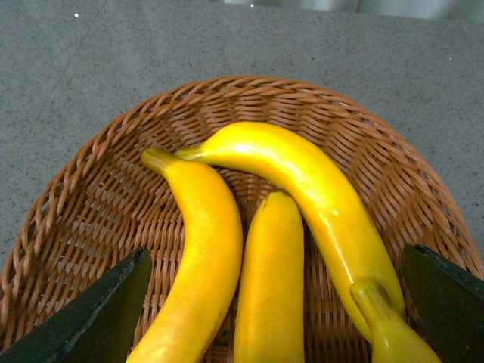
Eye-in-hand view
Query: Is the strip of image to the left of the brown woven basket at [104, 207] narrower than the strip to its right?
(A) no
(B) yes
Result: B
Query: Of the left or right border of the picture, which does the brown woven basket at [104, 207] sit away from?
(A) left
(B) right
Result: B
